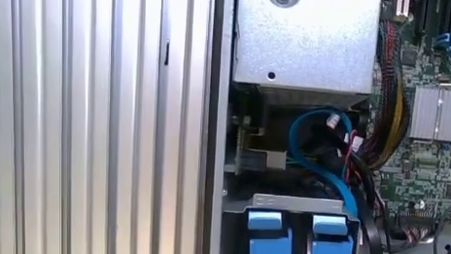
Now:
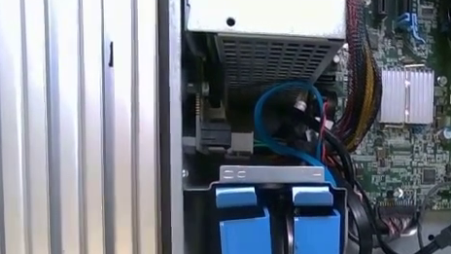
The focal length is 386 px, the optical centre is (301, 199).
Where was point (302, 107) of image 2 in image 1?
[333, 125]
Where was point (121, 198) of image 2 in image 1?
[168, 186]
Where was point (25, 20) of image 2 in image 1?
[95, 22]
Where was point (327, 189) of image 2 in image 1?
[343, 220]
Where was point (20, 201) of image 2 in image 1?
[84, 182]
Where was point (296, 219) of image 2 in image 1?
[314, 243]
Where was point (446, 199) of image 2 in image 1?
out of view
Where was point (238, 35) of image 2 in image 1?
[277, 86]
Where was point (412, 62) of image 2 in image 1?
[447, 81]
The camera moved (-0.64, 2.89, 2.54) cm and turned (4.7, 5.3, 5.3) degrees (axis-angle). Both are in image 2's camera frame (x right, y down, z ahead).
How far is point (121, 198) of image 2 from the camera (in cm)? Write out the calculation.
In image 1: (168, 186)
Lens distortion: small
Without the rotation = (168, 186) rotated by (-4.7, -5.3, -5.3) degrees = (127, 232)
Parallax in y = 232 - 198 = 34 px
Pixels from centre = 232 - 199 = 33 px
Depth = (focal length * move down - pixels from centre * move ahead) / parallax = (386 * 2.89 - 33 * 2.54) / 34 = (1115.54 - 83.82) / 34 = 1031.72 / 34 = 30.3 cm
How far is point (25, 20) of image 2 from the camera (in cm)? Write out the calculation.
In image 1: (95, 22)
Lens distortion: small
Without the rotation = (95, 22) rotated by (-4.7, -5.3, -5.3) degrees = (40, 72)
Parallax in y = 72 - 20 = 52 px
Pixels from centre = 72 - 199 = -127 px
Depth = (focal length * move down - pixels from centre * move ahead) / parallax = (386 * 2.89 - (-127) * 2.54) / 52 = (1115.54 - (-322.58)) / 52 = 1438.12 / 52 = 27.7 cm
